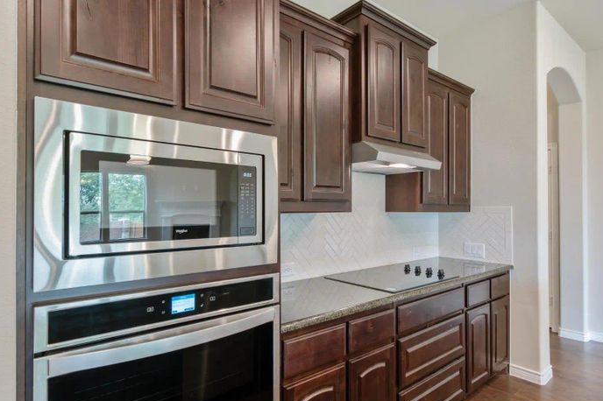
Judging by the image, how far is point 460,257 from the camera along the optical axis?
351cm

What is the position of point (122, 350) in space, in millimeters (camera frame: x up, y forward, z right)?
(-426, 1005, -510)

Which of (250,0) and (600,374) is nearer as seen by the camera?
(250,0)

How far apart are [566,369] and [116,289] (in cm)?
390

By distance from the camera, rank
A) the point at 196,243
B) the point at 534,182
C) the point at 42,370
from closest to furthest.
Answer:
1. the point at 42,370
2. the point at 196,243
3. the point at 534,182

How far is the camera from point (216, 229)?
1248mm

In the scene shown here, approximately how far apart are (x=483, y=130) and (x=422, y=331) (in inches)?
80.0

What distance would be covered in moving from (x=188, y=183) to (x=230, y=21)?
631 millimetres

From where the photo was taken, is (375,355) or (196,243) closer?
(196,243)

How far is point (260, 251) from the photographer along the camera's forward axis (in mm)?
1365

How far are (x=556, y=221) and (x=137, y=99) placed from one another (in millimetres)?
4721

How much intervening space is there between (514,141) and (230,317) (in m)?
2.96

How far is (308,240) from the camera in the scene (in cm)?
248

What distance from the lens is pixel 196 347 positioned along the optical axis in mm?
1177

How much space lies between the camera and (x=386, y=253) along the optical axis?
3115 mm

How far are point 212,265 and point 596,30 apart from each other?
4353 millimetres

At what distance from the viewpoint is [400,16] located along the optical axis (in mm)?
3359

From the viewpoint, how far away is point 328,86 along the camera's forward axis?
84.5 inches

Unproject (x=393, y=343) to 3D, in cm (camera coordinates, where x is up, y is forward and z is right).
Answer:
(-80, 209, 51)

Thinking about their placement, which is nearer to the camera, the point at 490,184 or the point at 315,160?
the point at 315,160

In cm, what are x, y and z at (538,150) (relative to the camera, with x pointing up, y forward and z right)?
(41, 311, 191)

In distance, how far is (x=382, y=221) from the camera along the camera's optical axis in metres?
3.09

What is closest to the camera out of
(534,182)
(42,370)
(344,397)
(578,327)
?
(42,370)
